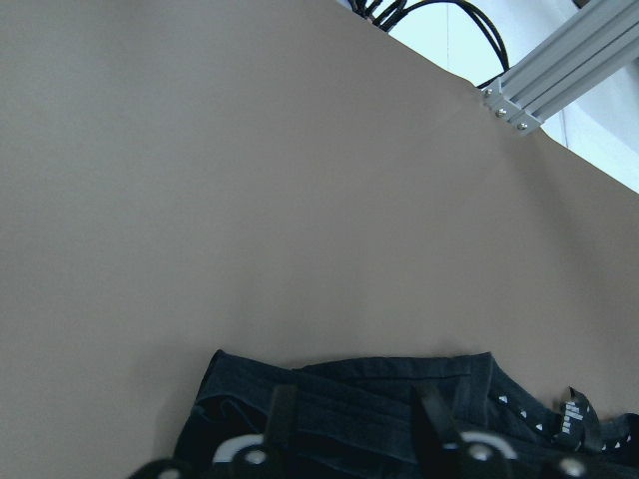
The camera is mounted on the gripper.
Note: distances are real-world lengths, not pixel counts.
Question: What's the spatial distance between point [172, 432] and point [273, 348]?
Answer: Roughly 71 millimeters.

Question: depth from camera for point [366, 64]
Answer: Roughly 428 millimeters.

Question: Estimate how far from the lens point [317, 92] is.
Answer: Roughly 383 millimeters.

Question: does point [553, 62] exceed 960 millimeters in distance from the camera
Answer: No.

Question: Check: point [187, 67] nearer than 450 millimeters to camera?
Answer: Yes.

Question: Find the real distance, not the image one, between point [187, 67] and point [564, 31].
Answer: Roughly 327 millimeters.

